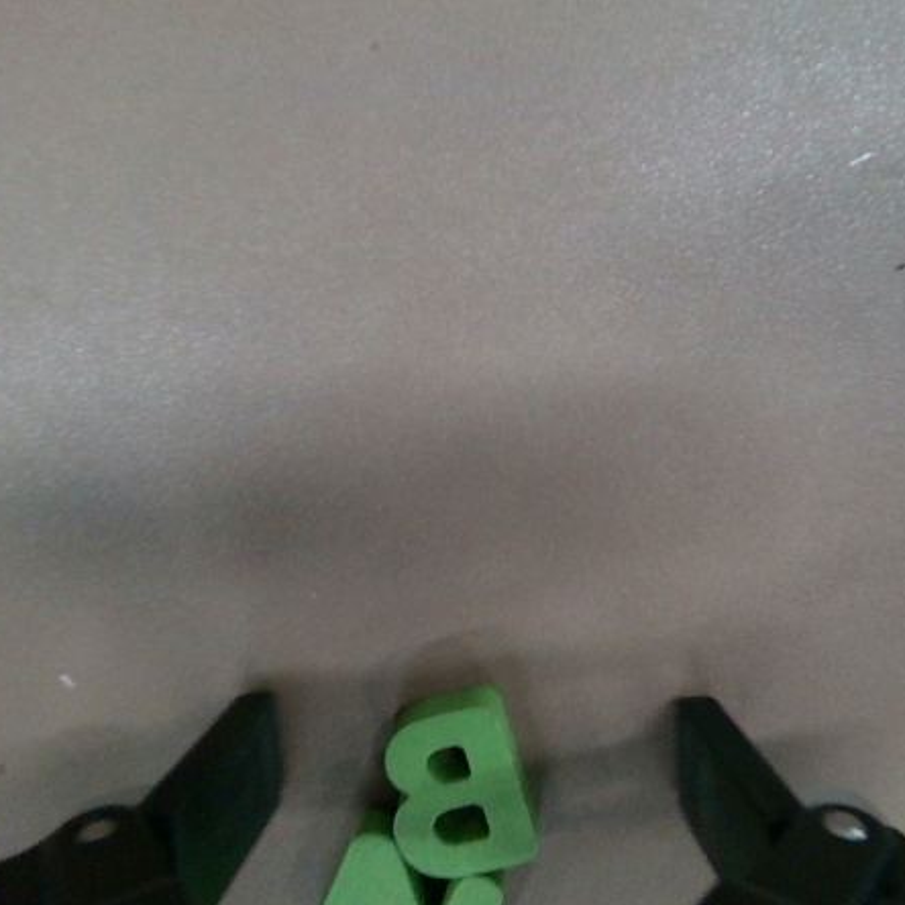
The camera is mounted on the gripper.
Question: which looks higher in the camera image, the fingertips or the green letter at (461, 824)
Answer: The fingertips

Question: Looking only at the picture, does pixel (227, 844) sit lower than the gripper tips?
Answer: Yes

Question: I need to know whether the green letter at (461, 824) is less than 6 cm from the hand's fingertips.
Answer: Yes

